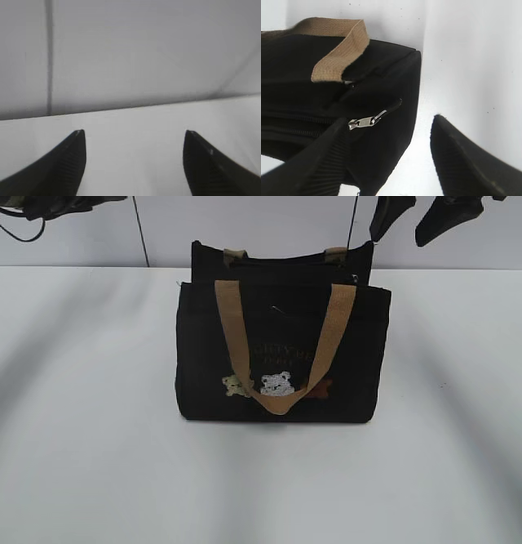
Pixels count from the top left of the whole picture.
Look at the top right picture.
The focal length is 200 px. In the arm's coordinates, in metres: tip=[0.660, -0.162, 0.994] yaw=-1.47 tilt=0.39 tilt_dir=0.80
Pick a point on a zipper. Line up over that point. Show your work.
Zipper: pixel (366, 121)
Spot straight below the gripper: (421, 89)
Offset right in the image ≈ -0.036 m
Offset up in the image ≈ -0.010 m
Image right, in the arm's axes = (cos(yaw), sin(yaw)) = (cos(-1.47), sin(-1.47)) = (0.101, -0.995)
Image up, in the arm's axes = (-sin(yaw), cos(yaw)) = (0.995, 0.101)
Move = offset right × image right + offset up × image up = -0.036 × (0.101, -0.995) + (-0.010) × (0.995, 0.101) = (-0.014, 0.035) m
Goal = tip + move = (0.660, -0.162) + (-0.014, 0.035) = (0.646, -0.127) m
Length of the move = √((-0.014)² + 0.035²) = 0.038 m
Lined up before the move (within 0.02 m)? 0.038 ≥ 0.02, so no
